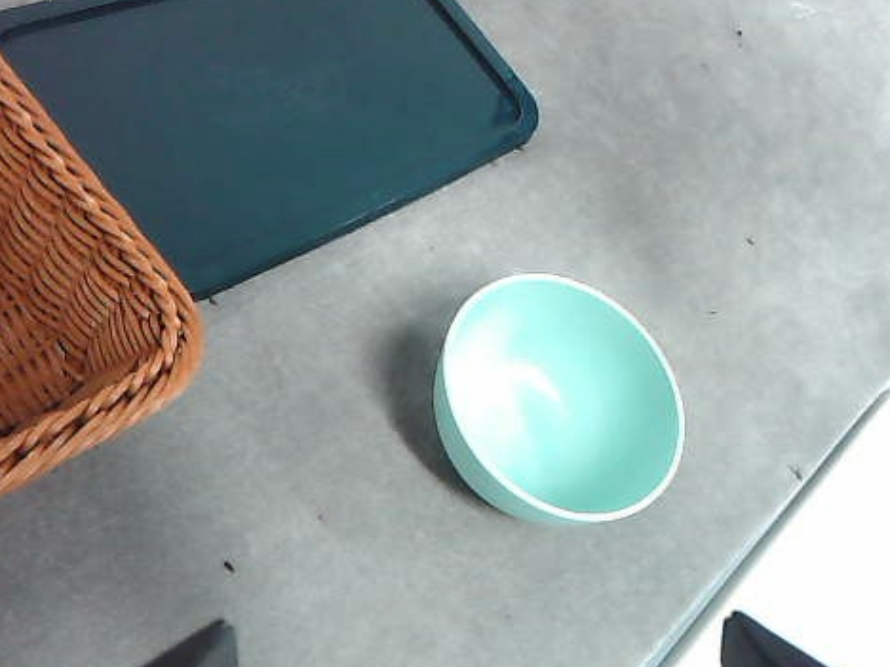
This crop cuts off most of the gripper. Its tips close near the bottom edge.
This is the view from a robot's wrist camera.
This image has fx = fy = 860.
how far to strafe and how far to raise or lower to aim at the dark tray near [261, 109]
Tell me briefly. Shift 11.3cm left and 7.1cm up.
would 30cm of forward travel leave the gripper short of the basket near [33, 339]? No.
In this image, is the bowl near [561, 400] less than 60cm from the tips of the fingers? Yes.
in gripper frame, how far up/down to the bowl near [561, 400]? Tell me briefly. Move 7.1cm down.
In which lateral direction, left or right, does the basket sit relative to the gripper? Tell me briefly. Left, that's it.
